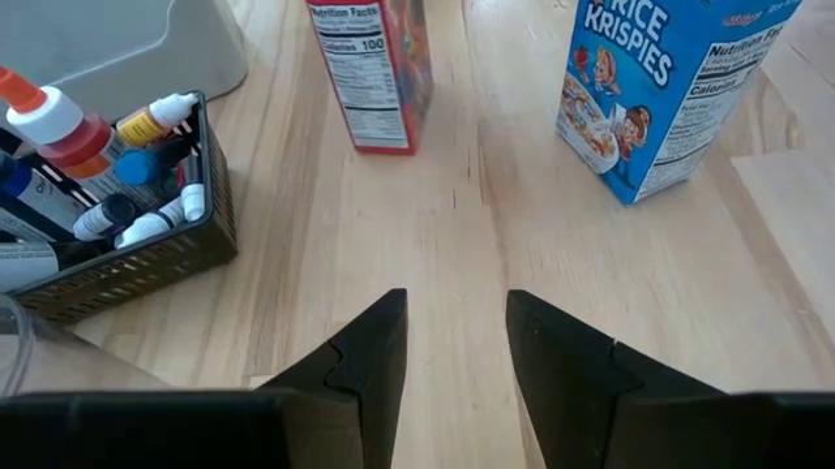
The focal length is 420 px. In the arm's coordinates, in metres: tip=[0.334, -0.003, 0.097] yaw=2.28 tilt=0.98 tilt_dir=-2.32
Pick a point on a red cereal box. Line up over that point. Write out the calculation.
Red cereal box: at (369, 30)
Going straight down, the gripper lands at: (482, 410)
Error right in the image ≈ -0.035 m
Error up in the image ≈ 0.151 m
Image right, in the arm's axes = (cos(yaw), sin(yaw)) = (cos(2.28), sin(2.28)) = (-0.651, 0.759)
Image up, in the arm's axes = (-sin(yaw), cos(yaw)) = (-0.759, -0.651)
Move = error right × image right + error up × image up = -0.035 × (-0.651, 0.759) + 0.151 × (-0.759, -0.651) = (-0.092, -0.125) m
Target = tip + move = (0.334, -0.003) + (-0.092, -0.125) = (0.242, -0.128) m
Length of the move = √((-0.092)² + (-0.125)²) = 0.155 m
Already lined up (within 0.02 m)? 0.155 ≥ 0.02, so no
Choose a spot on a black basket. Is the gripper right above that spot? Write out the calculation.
Black basket: at (144, 267)
Going straight down, the gripper lands at: (482, 410)
Error right in the image ≈ -0.174 m
Error up in the image ≈ 0.072 m
Image right, in the arm's axes = (cos(yaw), sin(yaw)) = (cos(2.28), sin(2.28)) = (-0.651, 0.759)
Image up, in the arm's axes = (-sin(yaw), cos(yaw)) = (-0.759, -0.651)
Move = error right × image right + error up × image up = -0.174 × (-0.651, 0.759) + 0.072 × (-0.759, -0.651) = (0.059, -0.179) m
Target = tip + move = (0.334, -0.003) + (0.059, -0.179) = (0.393, -0.182) m
Length of the move = √(0.059² + (-0.179)²) = 0.188 m
Lined up (within 0.02 m)? 0.188 ≥ 0.02, so no
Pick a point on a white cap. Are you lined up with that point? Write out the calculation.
White cap: at (170, 110)
Going straight down, the gripper lands at: (482, 410)
Error right in the image ≈ -0.169 m
Error up in the image ≈ 0.162 m
Image right, in the arm's axes = (cos(yaw), sin(yaw)) = (cos(2.28), sin(2.28)) = (-0.651, 0.759)
Image up, in the arm's axes = (-sin(yaw), cos(yaw)) = (-0.759, -0.651)
Move = error right × image right + error up × image up = -0.169 × (-0.651, 0.759) + 0.162 × (-0.759, -0.651) = (-0.013, -0.234) m
Target = tip + move = (0.334, -0.003) + (-0.013, -0.234) = (0.321, -0.237) m
Length of the move = √((-0.013)² + (-0.234)²) = 0.234 m
Lined up (within 0.02 m)? 0.234 ≥ 0.02, so no
